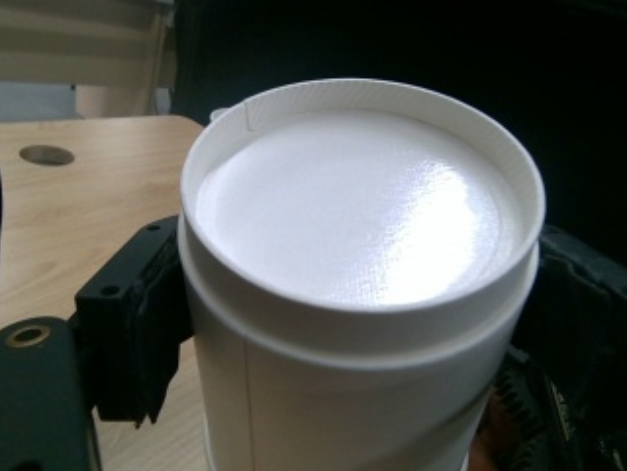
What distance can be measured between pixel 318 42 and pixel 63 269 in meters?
1.221

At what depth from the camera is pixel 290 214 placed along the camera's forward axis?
3.07 inches

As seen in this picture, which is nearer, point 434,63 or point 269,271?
point 269,271

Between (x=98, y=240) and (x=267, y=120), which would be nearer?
(x=267, y=120)

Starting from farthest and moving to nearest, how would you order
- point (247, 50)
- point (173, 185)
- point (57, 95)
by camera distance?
point (57, 95) → point (247, 50) → point (173, 185)

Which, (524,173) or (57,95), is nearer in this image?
(524,173)

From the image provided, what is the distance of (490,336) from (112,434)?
0.209m

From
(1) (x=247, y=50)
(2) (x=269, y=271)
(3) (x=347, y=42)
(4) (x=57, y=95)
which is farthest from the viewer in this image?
(4) (x=57, y=95)

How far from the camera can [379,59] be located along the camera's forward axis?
1223 millimetres

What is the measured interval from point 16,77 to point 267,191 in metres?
1.793

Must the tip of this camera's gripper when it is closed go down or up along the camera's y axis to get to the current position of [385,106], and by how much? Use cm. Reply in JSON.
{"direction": "up", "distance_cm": 3.8}

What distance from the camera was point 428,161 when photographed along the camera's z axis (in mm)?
89

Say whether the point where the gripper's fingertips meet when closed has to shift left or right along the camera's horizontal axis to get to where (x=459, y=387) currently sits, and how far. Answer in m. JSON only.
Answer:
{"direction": "right", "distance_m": 0.018}

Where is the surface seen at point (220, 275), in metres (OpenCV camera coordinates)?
(-0.015, 0.006, 0.067)

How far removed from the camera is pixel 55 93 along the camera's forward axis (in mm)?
2312

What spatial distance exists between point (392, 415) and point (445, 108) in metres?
0.064

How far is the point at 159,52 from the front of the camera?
1.814 metres

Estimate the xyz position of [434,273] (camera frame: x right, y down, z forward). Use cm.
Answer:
(2.0, 0.6, 7.0)

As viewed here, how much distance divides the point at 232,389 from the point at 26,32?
5.827 ft

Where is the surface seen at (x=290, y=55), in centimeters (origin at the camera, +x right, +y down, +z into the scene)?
(-7.5, -59.2, 140.1)

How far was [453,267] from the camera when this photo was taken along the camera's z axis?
0.233 ft

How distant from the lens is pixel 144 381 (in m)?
0.076

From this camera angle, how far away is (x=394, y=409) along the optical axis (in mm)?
70

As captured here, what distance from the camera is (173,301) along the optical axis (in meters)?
0.084

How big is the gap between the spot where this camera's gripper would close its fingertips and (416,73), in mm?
1177

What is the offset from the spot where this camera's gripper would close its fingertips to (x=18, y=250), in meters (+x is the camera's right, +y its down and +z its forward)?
(-0.219, 0.003, 0.185)
